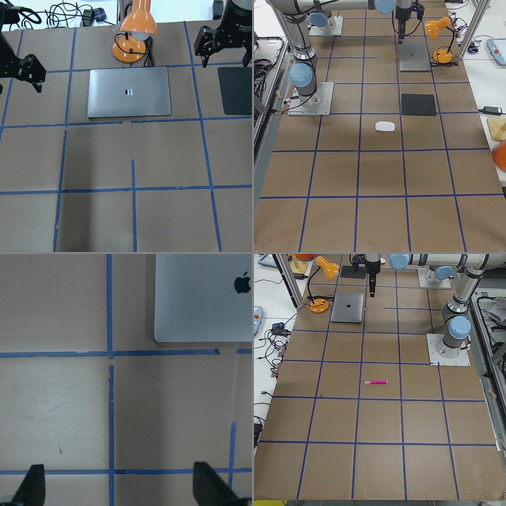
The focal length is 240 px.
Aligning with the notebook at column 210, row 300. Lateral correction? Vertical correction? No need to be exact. right: 0.19 m, up: 0.17 m
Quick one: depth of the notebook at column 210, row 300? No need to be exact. around 0.44 m
